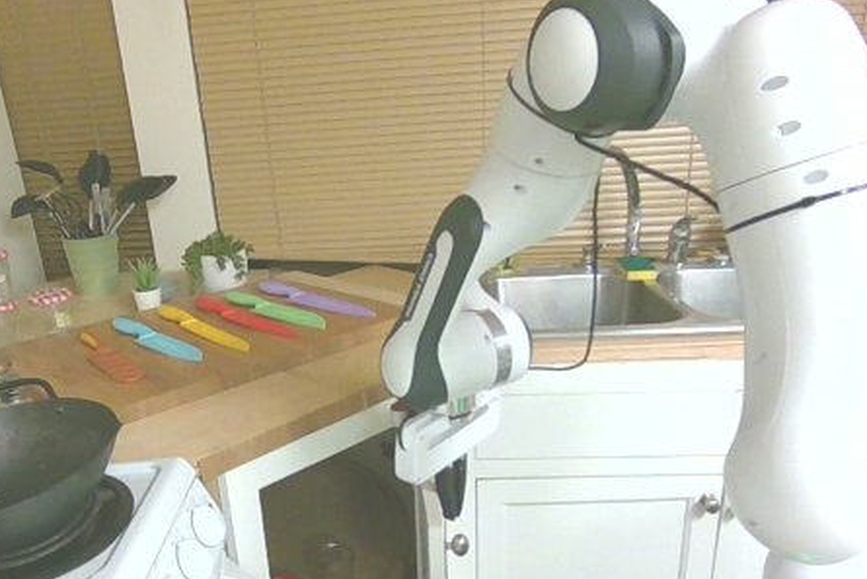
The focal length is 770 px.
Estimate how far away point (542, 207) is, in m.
0.721
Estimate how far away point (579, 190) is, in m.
0.716
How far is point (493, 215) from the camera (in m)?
0.734
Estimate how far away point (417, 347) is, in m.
0.827
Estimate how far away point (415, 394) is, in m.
0.850
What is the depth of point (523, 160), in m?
0.703
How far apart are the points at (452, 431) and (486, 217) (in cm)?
36.3
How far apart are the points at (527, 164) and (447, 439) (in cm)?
40.9
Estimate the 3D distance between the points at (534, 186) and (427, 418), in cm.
36.5
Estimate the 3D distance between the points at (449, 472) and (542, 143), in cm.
49.2
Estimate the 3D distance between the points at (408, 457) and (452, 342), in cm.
18.8
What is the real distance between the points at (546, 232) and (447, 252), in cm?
9.7
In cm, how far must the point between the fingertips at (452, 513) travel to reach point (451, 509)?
1.7
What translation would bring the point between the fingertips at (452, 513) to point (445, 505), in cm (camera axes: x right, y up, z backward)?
-1.2, 1.3, 0.9
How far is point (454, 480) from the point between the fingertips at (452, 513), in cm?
6.1
